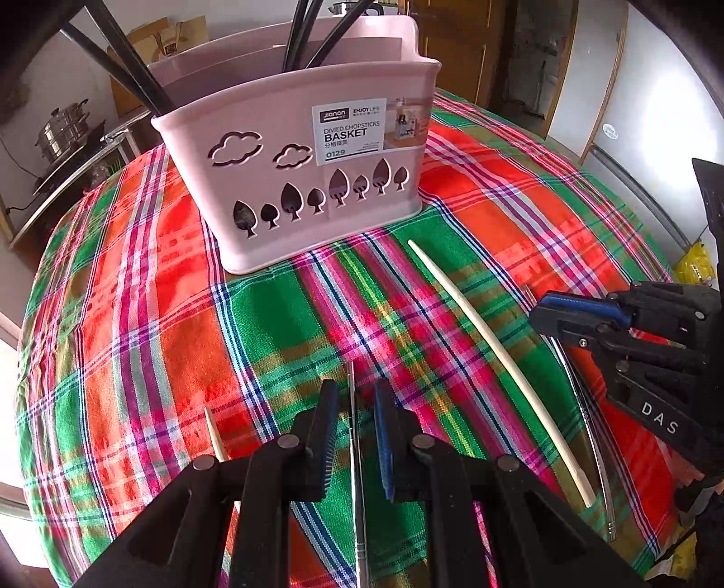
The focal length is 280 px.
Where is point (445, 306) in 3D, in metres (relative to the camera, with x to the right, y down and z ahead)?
(0.048, -0.006, 0.149)

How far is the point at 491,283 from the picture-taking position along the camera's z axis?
0.155m

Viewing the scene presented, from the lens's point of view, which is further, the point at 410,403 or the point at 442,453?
the point at 410,403

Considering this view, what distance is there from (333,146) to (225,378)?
0.131 m

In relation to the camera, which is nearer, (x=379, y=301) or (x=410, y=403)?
(x=410, y=403)

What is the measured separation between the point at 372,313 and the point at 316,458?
8.6 cm

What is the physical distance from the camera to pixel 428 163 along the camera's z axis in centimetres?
21.9

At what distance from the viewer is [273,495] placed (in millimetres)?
56

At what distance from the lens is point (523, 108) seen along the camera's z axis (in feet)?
7.372

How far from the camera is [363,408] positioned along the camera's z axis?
123 millimetres

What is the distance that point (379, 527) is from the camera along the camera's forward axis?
3.76 inches

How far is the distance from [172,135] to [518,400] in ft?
0.676

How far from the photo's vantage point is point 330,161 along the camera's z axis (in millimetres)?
129

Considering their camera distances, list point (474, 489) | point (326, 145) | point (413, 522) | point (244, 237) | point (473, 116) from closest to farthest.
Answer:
point (474, 489) < point (413, 522) < point (326, 145) < point (244, 237) < point (473, 116)

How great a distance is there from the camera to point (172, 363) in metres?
0.130

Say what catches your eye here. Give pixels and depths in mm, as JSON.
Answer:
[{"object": "short pale wooden stick", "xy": [212, 431], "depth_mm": 113}, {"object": "pink chopstick basket", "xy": [312, 180], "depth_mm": 136}, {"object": "plaid tablecloth", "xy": [150, 281], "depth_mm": 159}, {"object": "thin metal chopstick", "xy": [354, 407], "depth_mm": 122}, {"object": "long pale wooden chopstick", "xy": [502, 353], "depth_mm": 131}]

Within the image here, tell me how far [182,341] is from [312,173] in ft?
0.391

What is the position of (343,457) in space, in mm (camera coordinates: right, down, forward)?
(-7, 62, 112)
